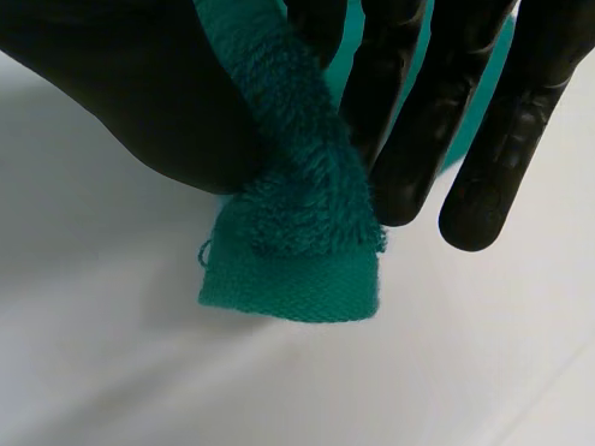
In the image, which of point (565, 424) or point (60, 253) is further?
point (565, 424)

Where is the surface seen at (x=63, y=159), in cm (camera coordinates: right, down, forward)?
(-8.1, -2.2, 16.8)

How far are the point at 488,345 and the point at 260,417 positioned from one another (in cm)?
15.8

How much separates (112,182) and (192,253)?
40 mm

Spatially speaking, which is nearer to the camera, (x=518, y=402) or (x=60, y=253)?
(x=60, y=253)

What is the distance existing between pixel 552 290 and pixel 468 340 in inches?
3.91

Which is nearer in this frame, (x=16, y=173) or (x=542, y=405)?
(x=16, y=173)

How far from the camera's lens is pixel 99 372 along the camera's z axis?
0.552ft

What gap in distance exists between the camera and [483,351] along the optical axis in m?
0.28

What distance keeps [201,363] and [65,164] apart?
0.291 feet

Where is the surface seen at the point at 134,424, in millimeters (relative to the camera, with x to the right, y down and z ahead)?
(-59, 73, 173)

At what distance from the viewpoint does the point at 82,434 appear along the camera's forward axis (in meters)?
0.16

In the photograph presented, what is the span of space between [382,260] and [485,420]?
125mm

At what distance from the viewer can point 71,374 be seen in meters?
0.16

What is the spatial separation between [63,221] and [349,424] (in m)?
0.15

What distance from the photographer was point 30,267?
0.526ft

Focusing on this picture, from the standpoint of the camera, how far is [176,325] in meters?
0.18

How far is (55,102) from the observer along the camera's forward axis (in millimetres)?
169

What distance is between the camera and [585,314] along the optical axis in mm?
350

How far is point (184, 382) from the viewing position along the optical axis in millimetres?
183

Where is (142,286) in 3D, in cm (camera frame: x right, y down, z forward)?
(-5.7, 2.4, 17.8)

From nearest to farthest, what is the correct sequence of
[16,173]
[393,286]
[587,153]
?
[16,173], [393,286], [587,153]

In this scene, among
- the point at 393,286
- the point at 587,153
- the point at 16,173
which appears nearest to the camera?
the point at 16,173
